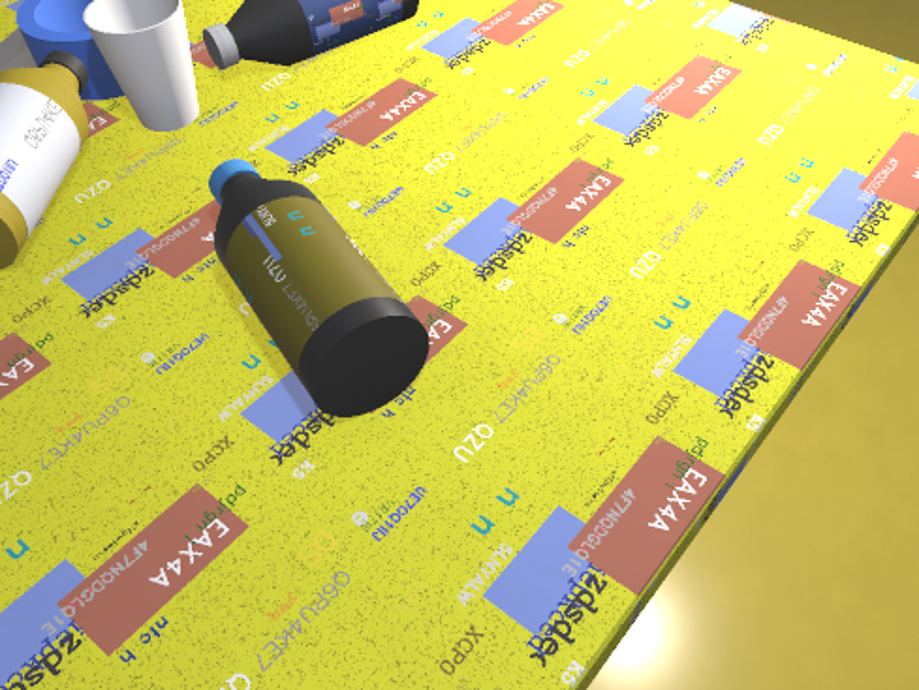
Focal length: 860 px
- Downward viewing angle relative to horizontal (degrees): 49
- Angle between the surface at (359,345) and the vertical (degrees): 0
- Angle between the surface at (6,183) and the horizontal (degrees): 58
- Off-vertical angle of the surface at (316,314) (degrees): 63
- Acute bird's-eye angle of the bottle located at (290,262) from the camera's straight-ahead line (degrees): 29
